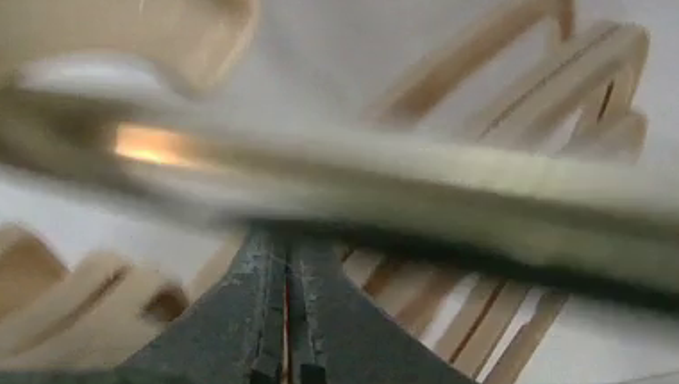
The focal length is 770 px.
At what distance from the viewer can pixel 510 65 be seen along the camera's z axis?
0.368m

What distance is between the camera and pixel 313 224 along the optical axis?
0.116 meters

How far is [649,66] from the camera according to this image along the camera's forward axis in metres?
0.392

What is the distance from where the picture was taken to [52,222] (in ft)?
1.416

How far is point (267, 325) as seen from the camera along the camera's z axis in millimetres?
90

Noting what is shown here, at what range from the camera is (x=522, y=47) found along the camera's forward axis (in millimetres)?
366

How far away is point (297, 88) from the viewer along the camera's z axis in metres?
0.391

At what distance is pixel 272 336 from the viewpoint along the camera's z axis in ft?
0.291

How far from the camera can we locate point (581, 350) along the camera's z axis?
0.525 meters
